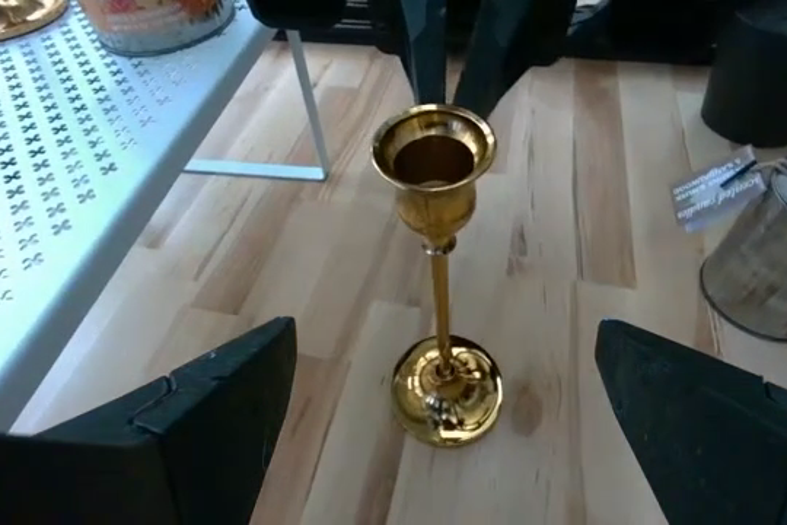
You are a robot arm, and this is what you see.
> How far in the gripper's pointing direction does the cylindrical holder at <786, 269> lie beyond the fingertips, in mm? Number only.
150
> Sideways move to line up with the cylindrical holder at <786, 269>, please. (in mm) Number only. Positive means right.
+203
